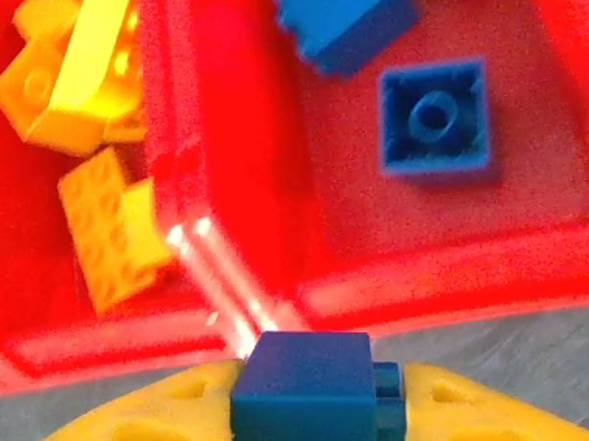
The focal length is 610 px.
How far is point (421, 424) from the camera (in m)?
0.071
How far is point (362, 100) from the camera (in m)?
0.239
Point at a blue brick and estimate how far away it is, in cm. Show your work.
Pixel: (435, 140)
Edges: (381, 128), (488, 118)
Apparent size = sqrt((488 - 381)^2 + (128 - 118)^2) = 107 px
Real size: about 3.2 cm
Distance = focal length * real size / apparent size = 610 * 3.2 / 107 = 18.2 cm
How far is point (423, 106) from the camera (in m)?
0.185
